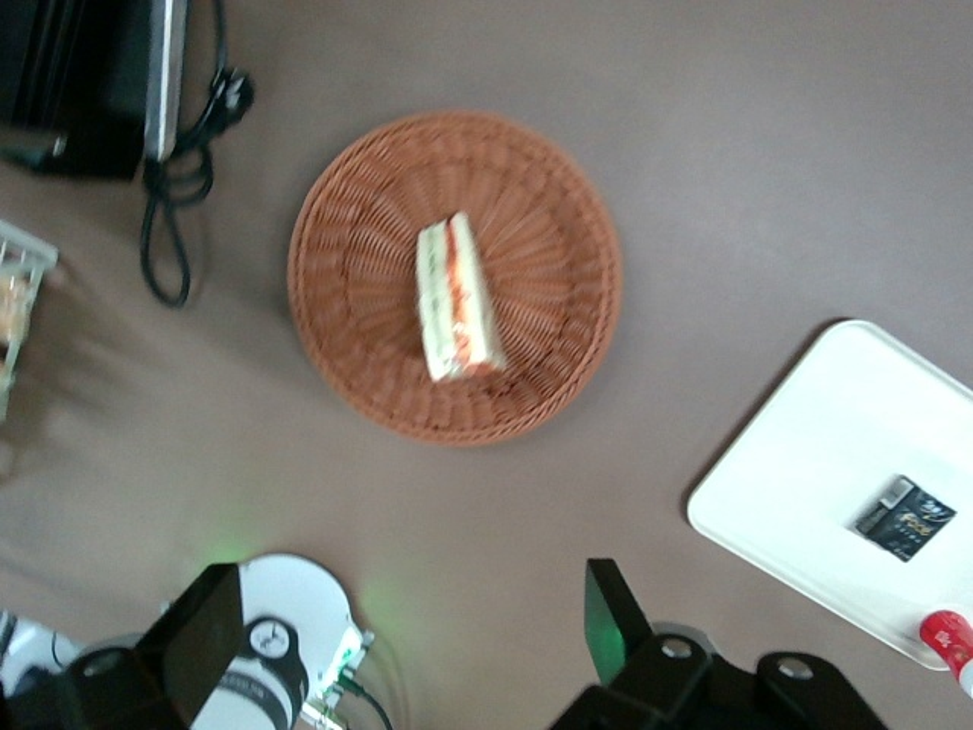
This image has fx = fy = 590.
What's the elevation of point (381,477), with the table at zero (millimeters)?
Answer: It's 0 mm up.
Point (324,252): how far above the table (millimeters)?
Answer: It's 31 mm up.
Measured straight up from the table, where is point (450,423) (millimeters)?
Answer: It's 44 mm up.
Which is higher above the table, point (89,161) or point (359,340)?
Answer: Point (89,161) is higher.
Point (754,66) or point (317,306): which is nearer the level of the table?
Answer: It's point (754,66).
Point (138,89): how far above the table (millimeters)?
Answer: It's 52 mm up.
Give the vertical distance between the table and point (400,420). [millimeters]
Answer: It's 50 mm up.
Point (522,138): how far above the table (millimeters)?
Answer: It's 52 mm up.
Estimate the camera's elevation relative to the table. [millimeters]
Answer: The camera is at 571 mm.
